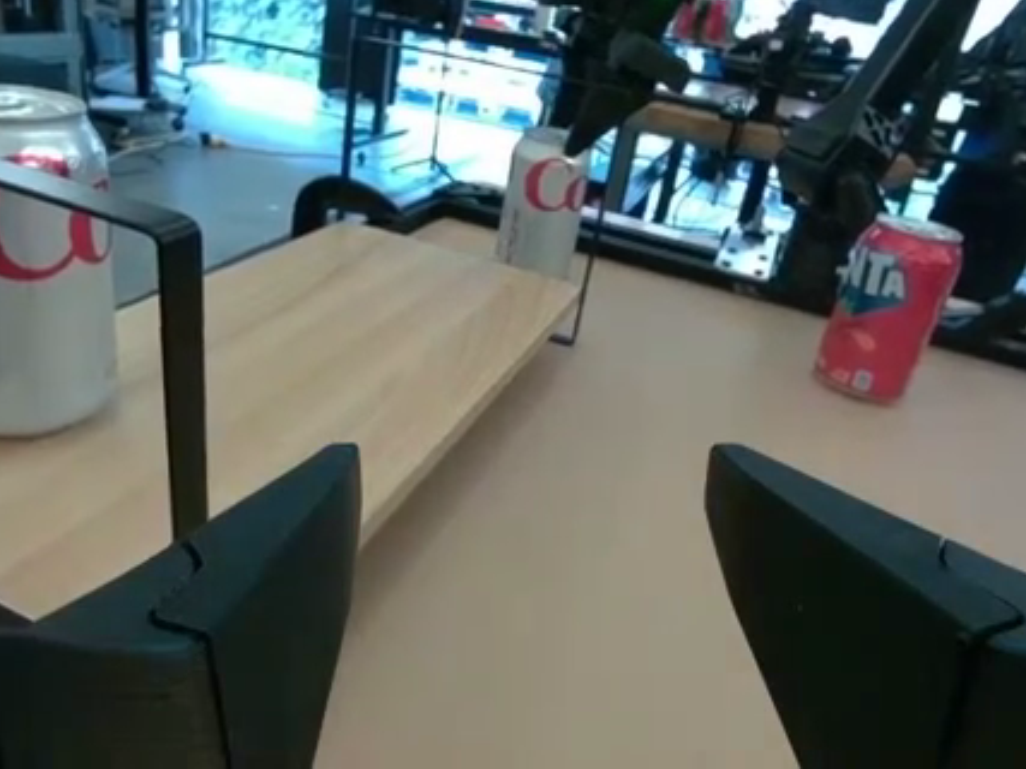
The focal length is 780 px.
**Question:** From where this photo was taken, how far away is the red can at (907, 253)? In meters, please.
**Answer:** approx. 0.510 meters

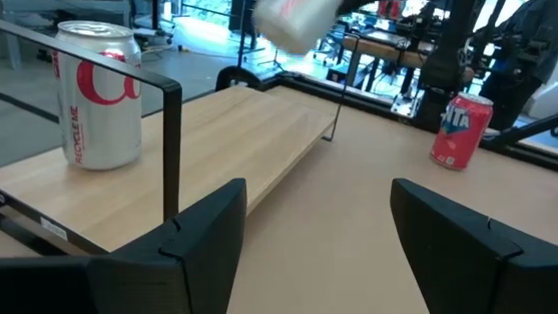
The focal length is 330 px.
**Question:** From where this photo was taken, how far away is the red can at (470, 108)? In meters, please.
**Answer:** approx. 0.511 meters

